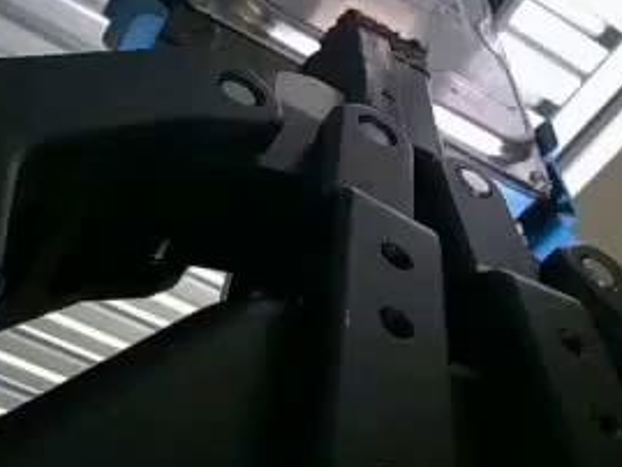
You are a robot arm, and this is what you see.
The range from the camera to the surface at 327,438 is 3 in.
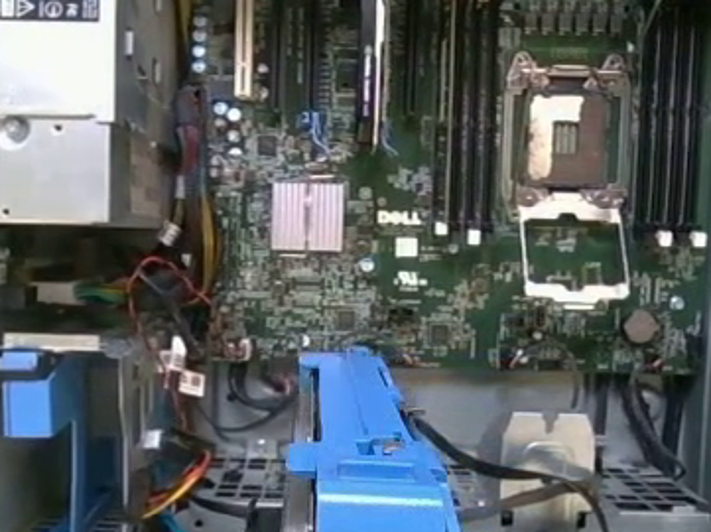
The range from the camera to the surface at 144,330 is 16 in.
